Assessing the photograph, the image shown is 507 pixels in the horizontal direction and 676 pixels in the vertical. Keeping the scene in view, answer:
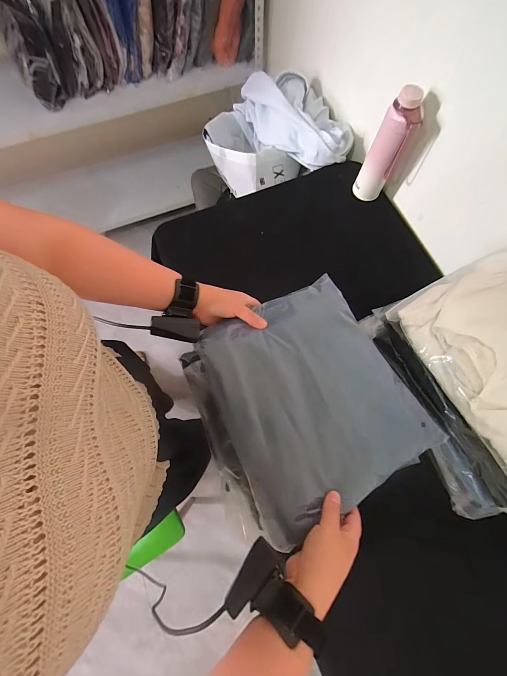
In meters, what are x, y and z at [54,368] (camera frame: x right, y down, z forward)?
(-0.125, 0.019, 0.183)

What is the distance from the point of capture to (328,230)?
812 millimetres

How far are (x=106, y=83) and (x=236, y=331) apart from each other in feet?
3.898

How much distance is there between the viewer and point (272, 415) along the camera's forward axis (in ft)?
1.336

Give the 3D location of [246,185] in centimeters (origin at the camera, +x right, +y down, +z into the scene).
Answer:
(-2.4, -48.3, 92.2)

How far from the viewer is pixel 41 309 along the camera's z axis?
0.188 meters

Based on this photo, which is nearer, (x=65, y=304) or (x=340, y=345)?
(x=65, y=304)

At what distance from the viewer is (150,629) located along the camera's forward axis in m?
1.039

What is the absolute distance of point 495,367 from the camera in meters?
0.434

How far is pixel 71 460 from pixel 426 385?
20.47 inches

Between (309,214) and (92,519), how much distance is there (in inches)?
32.57

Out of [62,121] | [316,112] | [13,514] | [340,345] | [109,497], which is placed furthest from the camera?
[62,121]

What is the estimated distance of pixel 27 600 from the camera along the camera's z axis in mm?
136

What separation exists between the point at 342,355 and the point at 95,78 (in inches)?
50.86

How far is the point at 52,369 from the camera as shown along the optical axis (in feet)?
0.595

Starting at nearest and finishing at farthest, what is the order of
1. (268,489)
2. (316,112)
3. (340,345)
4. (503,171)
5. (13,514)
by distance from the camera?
(13,514), (268,489), (340,345), (503,171), (316,112)

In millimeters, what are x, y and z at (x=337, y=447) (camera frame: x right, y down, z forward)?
(117, 153, 403)

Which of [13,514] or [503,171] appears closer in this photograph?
[13,514]

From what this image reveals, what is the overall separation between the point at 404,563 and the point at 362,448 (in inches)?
24.91

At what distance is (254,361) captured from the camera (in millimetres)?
421

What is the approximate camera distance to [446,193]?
712mm

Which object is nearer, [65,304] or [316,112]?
[65,304]

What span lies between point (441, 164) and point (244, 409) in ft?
2.329
